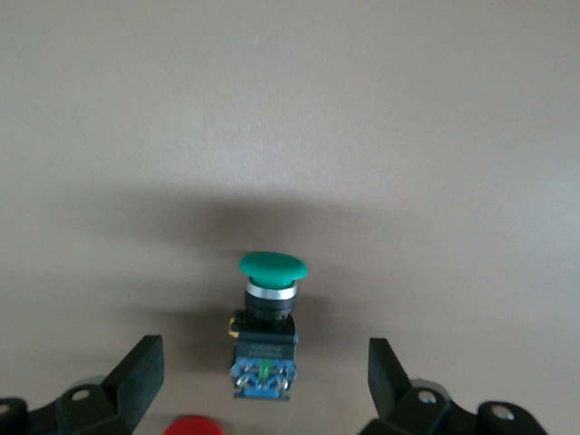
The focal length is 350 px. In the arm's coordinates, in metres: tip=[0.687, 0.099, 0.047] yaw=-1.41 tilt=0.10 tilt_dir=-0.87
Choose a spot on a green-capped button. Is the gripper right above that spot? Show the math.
Green-capped button: at (267, 317)
Where the gripper would land: (267, 324)
Offset right in the image ≈ 0.000 m
Offset up in the image ≈ 0.004 m
Image right, in the arm's axes = (cos(yaw), sin(yaw)) = (cos(-1.41), sin(-1.41)) = (0.160, -0.987)
Image up, in the arm's axes = (-sin(yaw), cos(yaw)) = (0.987, 0.160)
Move = offset right × image right + offset up × image up = 0.000 × (0.160, -0.987) + 0.004 × (0.987, 0.160) = (0.004, 0.001) m
Target = tip + move = (0.687, 0.099) + (0.004, 0.001) = (0.691, 0.100) m
Length of the move = √(0.004² + 0.001²) = 0.004 m
Lined up (within 0.02 m)? 0.004 < 0.02, so yes
